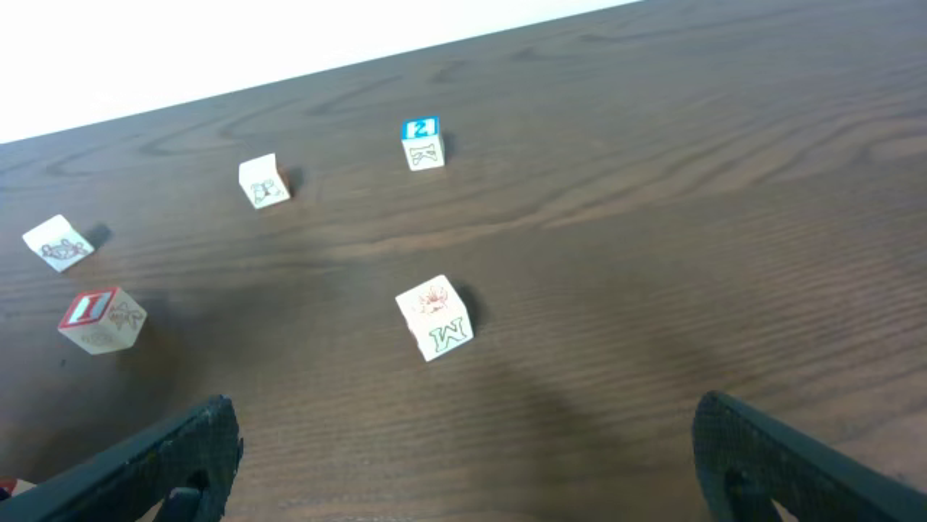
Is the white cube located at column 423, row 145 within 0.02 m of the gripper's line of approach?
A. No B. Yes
A. No
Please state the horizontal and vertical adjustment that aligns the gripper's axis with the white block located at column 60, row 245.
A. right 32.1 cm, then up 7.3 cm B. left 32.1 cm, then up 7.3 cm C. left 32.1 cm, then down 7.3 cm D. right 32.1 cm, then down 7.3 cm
C. left 32.1 cm, then down 7.3 cm
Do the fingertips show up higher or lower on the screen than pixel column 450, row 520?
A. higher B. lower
A. higher
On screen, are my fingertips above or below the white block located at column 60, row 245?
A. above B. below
B. below
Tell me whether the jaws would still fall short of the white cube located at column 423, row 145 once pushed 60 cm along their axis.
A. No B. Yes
A. No
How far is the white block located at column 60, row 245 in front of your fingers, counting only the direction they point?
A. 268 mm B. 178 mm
A. 268 mm
